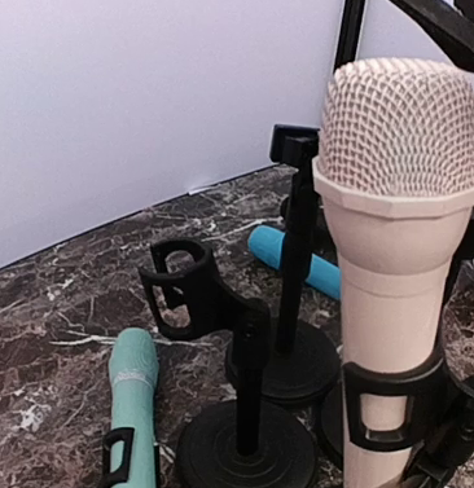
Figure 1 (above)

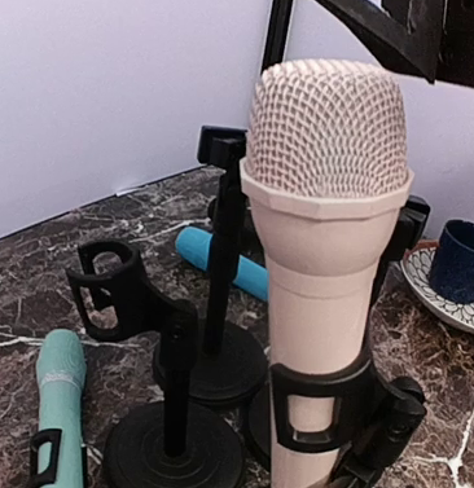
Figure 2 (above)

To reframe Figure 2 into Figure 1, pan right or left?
Left.
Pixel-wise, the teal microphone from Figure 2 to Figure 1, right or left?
Right.
